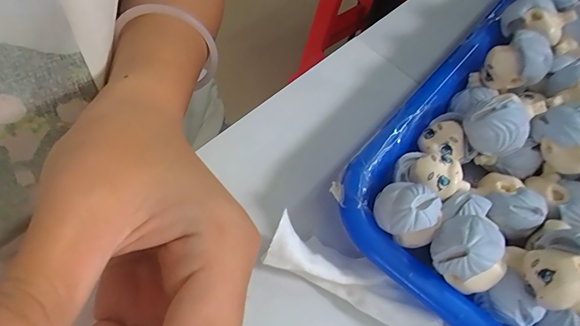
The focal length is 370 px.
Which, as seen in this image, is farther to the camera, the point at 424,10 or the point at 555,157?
the point at 424,10

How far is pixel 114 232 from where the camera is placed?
0.316 ft

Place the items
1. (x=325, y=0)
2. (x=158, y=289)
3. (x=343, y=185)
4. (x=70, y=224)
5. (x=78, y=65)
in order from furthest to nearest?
(x=325, y=0), (x=78, y=65), (x=343, y=185), (x=158, y=289), (x=70, y=224)

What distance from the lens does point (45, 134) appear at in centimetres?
19.3

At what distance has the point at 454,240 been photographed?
12.1 centimetres

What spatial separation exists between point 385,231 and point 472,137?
0.06 metres

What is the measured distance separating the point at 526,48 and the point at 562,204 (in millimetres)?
66

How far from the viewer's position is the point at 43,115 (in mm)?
188

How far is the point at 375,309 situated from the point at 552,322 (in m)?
0.06

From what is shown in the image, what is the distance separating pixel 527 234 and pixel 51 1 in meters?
0.23

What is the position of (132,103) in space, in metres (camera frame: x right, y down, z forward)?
(-0.058, -0.022, 0.135)

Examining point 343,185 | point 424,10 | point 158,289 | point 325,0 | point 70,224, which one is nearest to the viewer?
point 70,224

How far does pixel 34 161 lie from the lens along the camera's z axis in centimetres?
19.8

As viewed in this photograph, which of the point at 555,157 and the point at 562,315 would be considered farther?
the point at 555,157

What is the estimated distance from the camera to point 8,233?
0.20 meters

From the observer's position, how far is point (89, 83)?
0.18 metres

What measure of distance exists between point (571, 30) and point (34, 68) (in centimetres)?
26.2

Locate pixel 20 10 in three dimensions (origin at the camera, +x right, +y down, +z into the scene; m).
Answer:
(-0.121, -0.068, 0.164)

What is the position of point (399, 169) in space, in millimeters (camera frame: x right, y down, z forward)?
(46, 3, 155)

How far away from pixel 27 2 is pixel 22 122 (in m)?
0.06

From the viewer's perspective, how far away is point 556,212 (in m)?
0.15

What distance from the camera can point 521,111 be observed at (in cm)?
14.5
